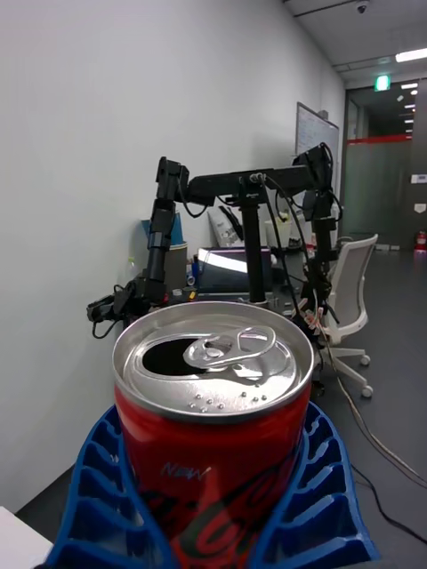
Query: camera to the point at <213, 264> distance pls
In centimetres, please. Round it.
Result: 165
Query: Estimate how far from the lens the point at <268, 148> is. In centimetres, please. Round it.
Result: 316
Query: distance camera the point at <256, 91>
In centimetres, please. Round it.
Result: 283
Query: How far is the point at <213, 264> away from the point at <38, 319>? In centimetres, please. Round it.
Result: 78
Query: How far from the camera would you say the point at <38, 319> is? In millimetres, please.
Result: 1349
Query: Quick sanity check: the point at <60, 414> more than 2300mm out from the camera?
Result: no
